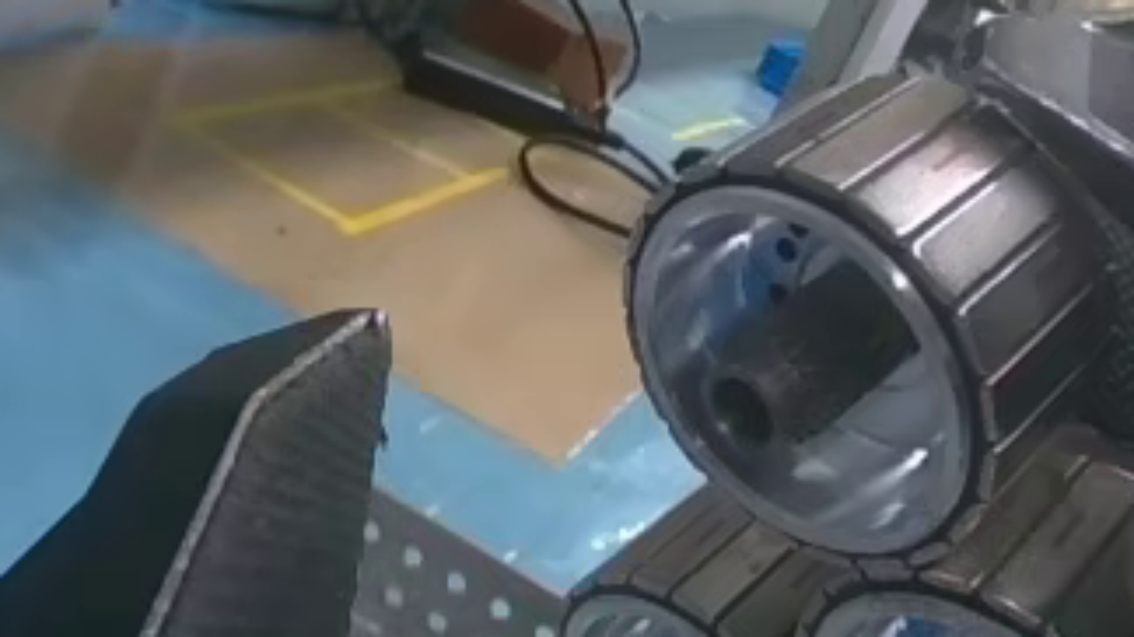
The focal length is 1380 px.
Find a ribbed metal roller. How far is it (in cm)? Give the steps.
Position in the image: (880, 390)
Edge pixels: (697, 464), (1038, 157)
Size in the image = √((1038 − 697)² + (464 − 157)²) = 459 px
True size ≈ 3.7 cm
Distance from the camera = focal length × true size ÷ size in the image = 1380 × 3.7 ÷ 459 = 11.1 cm
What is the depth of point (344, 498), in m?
0.09
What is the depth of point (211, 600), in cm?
6.9
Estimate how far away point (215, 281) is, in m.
0.56
